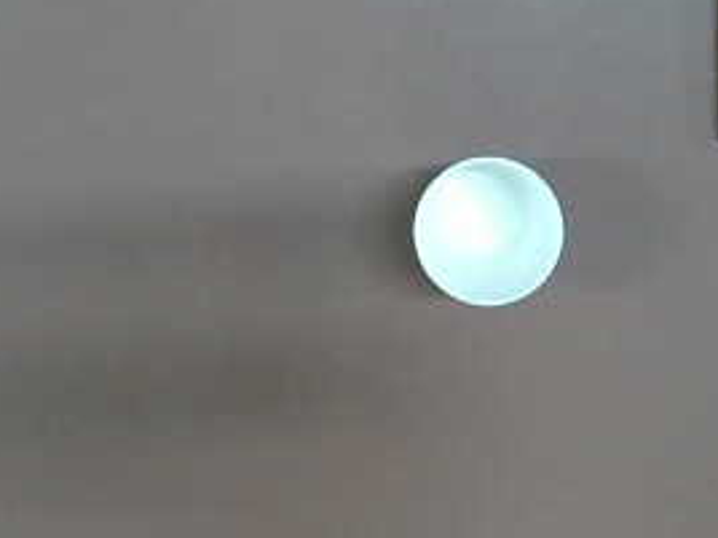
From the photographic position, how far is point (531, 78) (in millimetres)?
592

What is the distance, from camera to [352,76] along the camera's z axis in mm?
598

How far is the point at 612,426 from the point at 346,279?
18.4 centimetres

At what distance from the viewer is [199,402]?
25.37 inches

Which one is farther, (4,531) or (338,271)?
(4,531)

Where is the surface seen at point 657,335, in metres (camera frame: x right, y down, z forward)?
(0.178, 0.039, 0.618)

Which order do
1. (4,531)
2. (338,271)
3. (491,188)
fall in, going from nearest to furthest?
(491,188) < (338,271) < (4,531)

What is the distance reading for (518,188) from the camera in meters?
0.563

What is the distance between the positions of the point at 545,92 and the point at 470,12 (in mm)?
63

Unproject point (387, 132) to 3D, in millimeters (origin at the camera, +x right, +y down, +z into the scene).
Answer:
(17, -80, 604)

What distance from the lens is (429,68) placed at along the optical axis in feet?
1.952

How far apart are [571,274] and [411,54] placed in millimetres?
160

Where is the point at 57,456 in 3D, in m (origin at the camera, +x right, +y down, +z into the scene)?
(-0.189, 0.117, 0.658)

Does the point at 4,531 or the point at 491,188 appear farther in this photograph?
the point at 4,531

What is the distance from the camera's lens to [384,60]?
59.6 centimetres

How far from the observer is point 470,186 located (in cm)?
58.4

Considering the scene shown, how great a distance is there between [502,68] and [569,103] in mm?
44

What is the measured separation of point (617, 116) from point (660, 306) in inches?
4.57

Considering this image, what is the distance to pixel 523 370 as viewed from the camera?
0.628 meters

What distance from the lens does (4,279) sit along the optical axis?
0.636 meters

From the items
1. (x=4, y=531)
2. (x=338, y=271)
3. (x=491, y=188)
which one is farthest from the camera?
(x=4, y=531)

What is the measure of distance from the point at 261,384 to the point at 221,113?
166mm
